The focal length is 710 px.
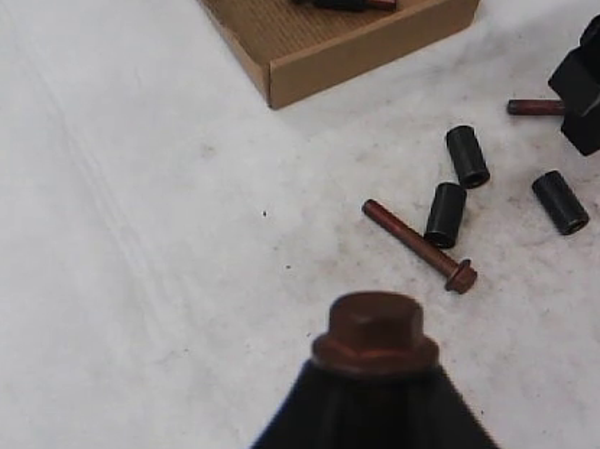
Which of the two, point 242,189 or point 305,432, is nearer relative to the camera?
point 305,432

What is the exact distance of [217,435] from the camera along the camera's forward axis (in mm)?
338

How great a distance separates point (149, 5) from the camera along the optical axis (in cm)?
47.8

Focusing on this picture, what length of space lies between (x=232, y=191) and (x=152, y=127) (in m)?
0.066

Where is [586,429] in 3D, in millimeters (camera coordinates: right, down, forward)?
(137, 98, 335)

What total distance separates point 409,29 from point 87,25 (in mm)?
206

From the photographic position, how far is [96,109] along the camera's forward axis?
1.428ft

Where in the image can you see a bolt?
(375, 332)

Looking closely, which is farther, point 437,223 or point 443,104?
point 443,104

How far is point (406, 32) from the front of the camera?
435 millimetres

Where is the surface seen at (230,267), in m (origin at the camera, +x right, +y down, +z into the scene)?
(-0.036, 0.023, 0.381)

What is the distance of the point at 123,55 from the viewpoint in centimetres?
45.7

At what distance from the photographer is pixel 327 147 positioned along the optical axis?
0.420 m

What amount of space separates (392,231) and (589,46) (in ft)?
0.483

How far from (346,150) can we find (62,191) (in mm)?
159

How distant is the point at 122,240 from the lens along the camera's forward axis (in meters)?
0.391

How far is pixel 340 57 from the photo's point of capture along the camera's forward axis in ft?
1.382

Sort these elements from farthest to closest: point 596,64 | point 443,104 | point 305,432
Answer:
point 443,104, point 596,64, point 305,432
